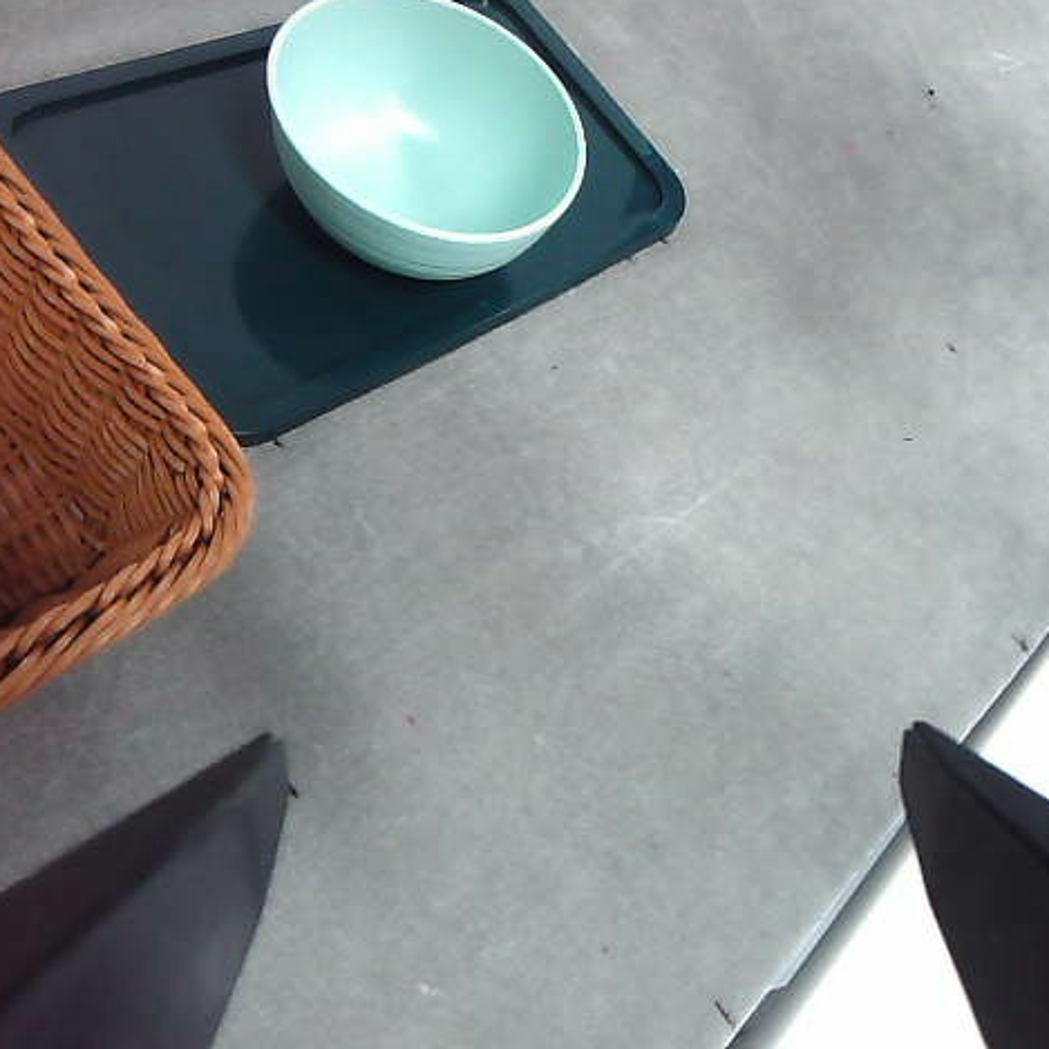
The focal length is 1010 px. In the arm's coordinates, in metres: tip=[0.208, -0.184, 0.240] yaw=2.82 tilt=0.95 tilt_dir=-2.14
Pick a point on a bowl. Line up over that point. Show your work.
Bowl: at (430, 142)
Spot straight below the gripper: (361, 983)
Error right in the image ≈ -0.013 m (measured parallel to the ground, though from here the point appears right of the landing spot)
Error up in the image ≈ 0.330 m
Image right, in the arm's axes = (cos(yaw), sin(yaw)) = (cos(2.82), sin(2.82)) = (-0.949, 0.316)
Image up, in the arm's axes = (-sin(yaw), cos(yaw)) = (-0.316, -0.949)
Move = error right × image right + error up × image up = -0.013 × (-0.949, 0.316) + 0.330 × (-0.316, -0.949) = (-0.092, -0.317) m
Target = tip + move = (0.208, -0.184) + (-0.092, -0.317) = (0.116, -0.501) m
Length of the move = √((-0.092)² + (-0.317)²) = 0.330 m
Lined up before moving (within 0.02 m)? 0.330 ≥ 0.02, so no
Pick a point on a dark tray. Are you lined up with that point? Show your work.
Dark tray: at (150, 153)
Spot straight below the gripper: (361, 983)
Error right in the image ≈ -0.117 m
Error up in the image ≈ 0.286 m
Image right, in the arm's axes = (cos(yaw), sin(yaw)) = (cos(2.82), sin(2.82)) = (-0.949, 0.316)
Image up, in the arm's axes = (-sin(yaw), cos(yaw)) = (-0.316, -0.949)
Move = error right × image right + error up × image up = -0.117 × (-0.949, 0.316) + 0.286 × (-0.316, -0.949) = (0.021, -0.308) m
Target = tip + move = (0.208, -0.184) + (0.021, -0.308) = (0.229, -0.492) m
Length of the move = √(0.021² + (-0.308)²) = 0.309 m
Lined up (within 0.02 m)? 0.309 ≥ 0.02, so no
